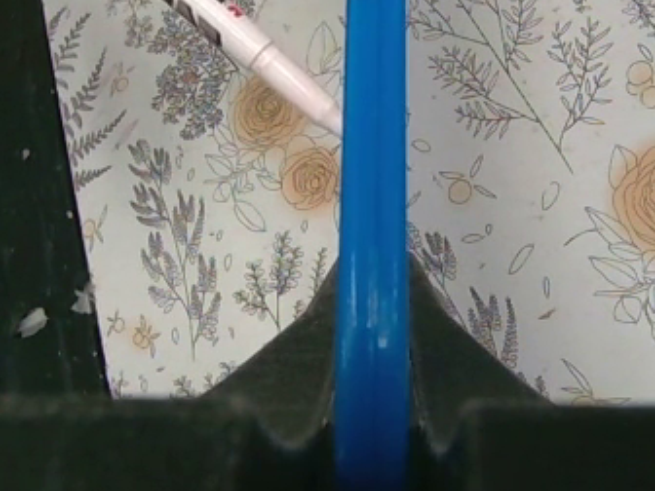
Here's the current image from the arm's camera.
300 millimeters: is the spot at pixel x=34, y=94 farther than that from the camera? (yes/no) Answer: Yes.
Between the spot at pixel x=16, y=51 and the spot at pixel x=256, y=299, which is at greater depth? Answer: spot at pixel x=16, y=51
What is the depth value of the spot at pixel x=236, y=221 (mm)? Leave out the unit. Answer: 324
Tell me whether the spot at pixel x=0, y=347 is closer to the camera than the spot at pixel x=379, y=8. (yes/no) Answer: No.
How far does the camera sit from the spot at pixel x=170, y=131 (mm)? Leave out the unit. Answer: 354
